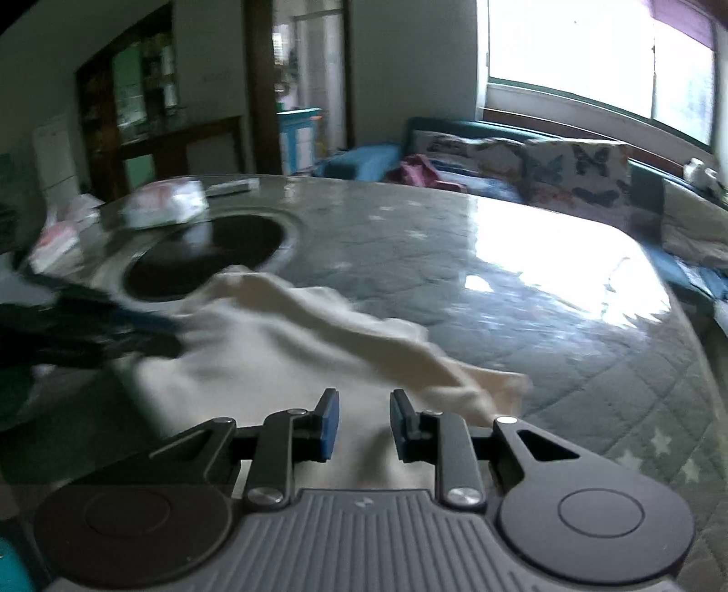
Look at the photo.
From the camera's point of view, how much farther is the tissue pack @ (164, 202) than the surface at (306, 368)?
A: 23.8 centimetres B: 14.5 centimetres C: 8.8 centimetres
A

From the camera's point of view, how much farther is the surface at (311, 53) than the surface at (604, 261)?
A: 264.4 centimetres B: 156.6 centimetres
A

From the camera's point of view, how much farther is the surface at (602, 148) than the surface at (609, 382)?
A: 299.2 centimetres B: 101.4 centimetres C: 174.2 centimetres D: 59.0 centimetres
B

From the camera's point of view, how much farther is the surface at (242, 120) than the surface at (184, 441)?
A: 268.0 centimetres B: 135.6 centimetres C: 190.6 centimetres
C

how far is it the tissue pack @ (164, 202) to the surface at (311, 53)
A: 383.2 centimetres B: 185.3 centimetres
A

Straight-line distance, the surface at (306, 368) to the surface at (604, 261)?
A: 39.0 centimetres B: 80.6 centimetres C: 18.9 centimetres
A

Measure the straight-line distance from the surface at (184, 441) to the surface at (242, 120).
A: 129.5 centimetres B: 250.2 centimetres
B

